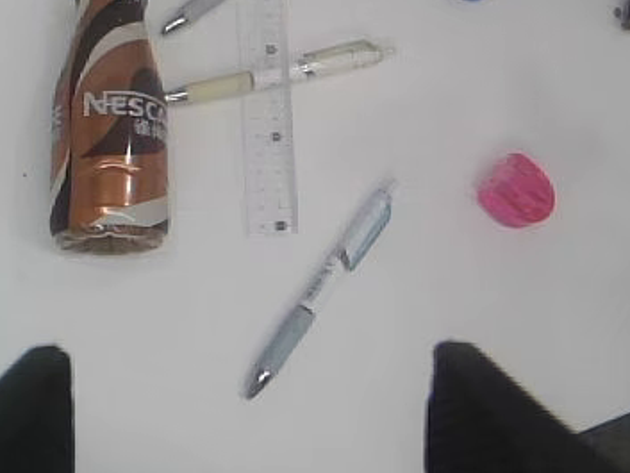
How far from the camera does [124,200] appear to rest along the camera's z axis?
1.298 feet

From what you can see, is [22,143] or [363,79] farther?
[363,79]

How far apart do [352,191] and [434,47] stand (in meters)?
0.109

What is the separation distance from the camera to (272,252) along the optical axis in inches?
18.66

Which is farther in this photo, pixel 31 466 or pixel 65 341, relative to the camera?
pixel 65 341

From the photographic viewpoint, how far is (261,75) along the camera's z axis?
1.595ft

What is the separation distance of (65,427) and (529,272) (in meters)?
0.439

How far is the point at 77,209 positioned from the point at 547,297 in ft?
0.909

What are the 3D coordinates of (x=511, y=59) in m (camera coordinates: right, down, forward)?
(0.120, -0.109, 0.549)

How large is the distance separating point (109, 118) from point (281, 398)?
0.555ft

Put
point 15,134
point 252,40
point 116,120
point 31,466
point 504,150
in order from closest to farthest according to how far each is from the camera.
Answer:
point 31,466, point 116,120, point 15,134, point 252,40, point 504,150

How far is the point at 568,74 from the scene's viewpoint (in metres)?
0.560

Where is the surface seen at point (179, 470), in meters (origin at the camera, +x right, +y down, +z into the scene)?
(-0.067, 0.114, 0.436)

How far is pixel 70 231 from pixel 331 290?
0.489ft

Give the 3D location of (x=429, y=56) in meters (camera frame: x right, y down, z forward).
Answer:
(0.069, -0.109, 0.531)

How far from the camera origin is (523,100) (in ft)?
1.791

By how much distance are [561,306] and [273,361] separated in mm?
178

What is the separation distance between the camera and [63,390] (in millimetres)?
109

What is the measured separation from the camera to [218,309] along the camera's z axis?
0.458 metres

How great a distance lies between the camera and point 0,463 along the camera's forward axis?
8.7cm

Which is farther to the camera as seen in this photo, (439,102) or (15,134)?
(439,102)

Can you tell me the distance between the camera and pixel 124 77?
411 mm

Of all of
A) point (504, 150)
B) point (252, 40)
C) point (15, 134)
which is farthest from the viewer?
point (504, 150)
